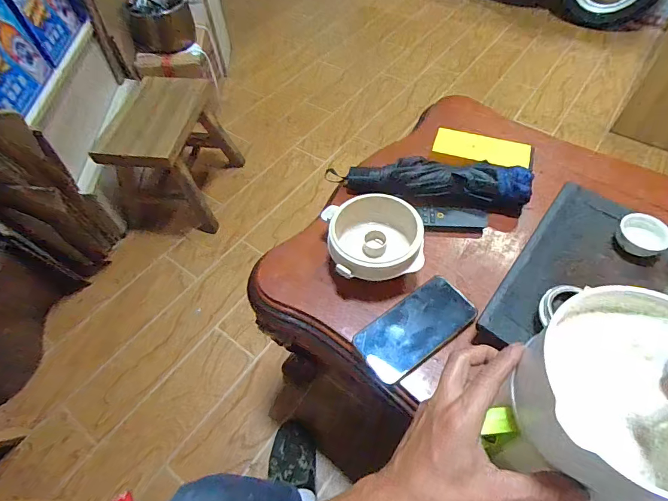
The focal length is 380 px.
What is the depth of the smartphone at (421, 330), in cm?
49.0
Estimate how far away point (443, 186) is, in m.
0.56
